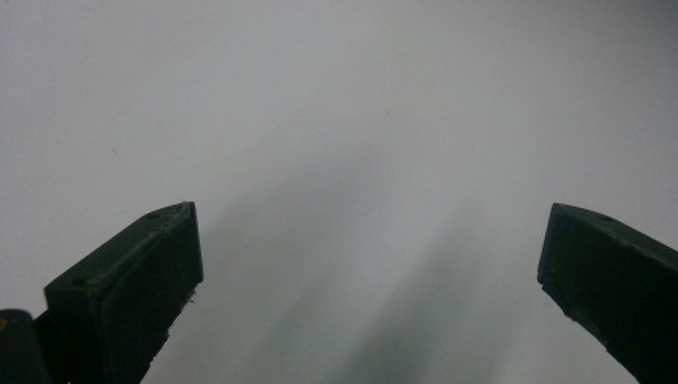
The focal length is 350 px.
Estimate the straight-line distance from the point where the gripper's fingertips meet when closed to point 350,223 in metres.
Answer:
0.042

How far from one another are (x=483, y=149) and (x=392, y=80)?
64mm

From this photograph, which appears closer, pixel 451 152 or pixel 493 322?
pixel 493 322

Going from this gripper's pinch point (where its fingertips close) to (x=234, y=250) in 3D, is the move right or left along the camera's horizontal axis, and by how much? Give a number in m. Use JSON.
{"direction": "left", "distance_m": 0.054}

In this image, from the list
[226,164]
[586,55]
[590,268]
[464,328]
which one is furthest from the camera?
[586,55]

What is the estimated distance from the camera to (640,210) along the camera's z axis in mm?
159

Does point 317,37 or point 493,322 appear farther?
point 317,37

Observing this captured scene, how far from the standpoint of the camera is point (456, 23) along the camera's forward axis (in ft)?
0.739

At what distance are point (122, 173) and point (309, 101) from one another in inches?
3.94

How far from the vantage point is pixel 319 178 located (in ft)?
0.545

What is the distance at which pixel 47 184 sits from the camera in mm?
163

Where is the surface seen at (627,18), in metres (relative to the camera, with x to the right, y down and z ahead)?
(0.191, -0.115, 0.229)

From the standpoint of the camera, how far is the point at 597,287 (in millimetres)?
73

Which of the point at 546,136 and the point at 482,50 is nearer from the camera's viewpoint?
the point at 546,136

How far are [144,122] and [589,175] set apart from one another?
227 millimetres

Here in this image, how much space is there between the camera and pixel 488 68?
0.672ft

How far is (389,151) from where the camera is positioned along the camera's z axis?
0.572 feet

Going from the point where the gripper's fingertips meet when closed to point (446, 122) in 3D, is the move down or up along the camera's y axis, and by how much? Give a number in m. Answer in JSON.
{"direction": "up", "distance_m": 0.045}

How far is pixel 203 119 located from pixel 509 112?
0.164 metres

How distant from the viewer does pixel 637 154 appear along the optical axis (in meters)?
0.175

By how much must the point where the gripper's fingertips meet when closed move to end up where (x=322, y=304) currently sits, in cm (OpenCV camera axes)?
(-1.6, 3.7, 2.4)

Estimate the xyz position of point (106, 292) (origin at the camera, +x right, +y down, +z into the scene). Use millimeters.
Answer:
(-38, 16, 56)

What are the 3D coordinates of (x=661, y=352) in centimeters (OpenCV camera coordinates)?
(5.7, 2.9, 6.2)

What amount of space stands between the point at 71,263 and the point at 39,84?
0.387 feet

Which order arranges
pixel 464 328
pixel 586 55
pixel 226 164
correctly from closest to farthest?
1. pixel 464 328
2. pixel 226 164
3. pixel 586 55

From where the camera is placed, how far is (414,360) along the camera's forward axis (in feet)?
0.419

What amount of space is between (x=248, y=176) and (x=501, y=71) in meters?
0.158
